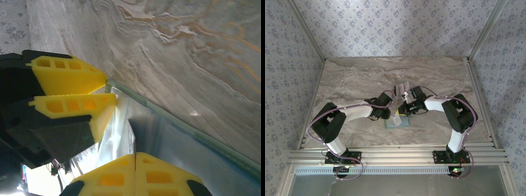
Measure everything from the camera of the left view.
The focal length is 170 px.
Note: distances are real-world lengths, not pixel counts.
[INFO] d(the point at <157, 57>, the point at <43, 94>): 10.4 centimetres
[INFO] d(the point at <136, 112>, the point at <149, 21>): 6.8 centimetres
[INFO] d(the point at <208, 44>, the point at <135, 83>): 6.4 centimetres
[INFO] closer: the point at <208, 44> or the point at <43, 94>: the point at <208, 44>
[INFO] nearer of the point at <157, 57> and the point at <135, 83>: the point at <157, 57>
